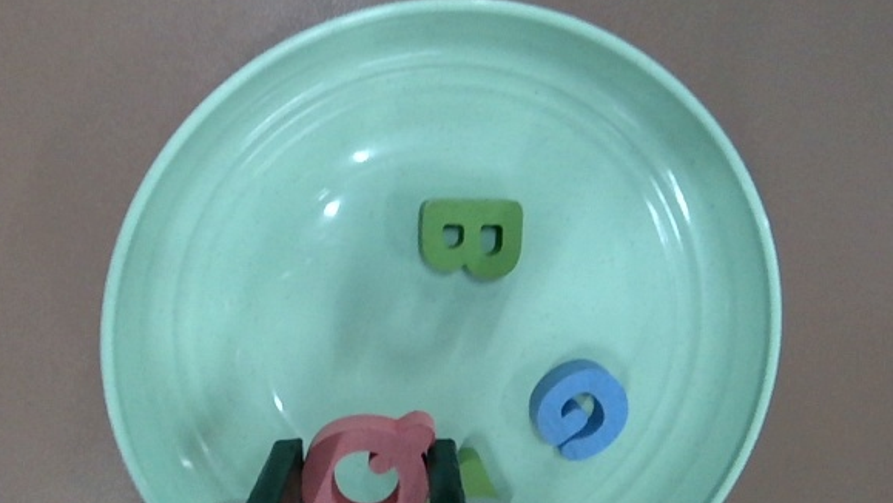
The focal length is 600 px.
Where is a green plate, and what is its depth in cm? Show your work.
Pixel: (278, 306)
Opposite edges: (115, 255), (779, 292)
Size in the image = √((779 - 115)² + (292 - 255)²) = 665 px
True size ≈ 18.9 cm
Depth = focal length × true size / size in the image = 600 × 18.9 / 665 = 17.1 cm
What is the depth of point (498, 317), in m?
0.195
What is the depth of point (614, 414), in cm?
19.8
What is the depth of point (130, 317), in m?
0.167
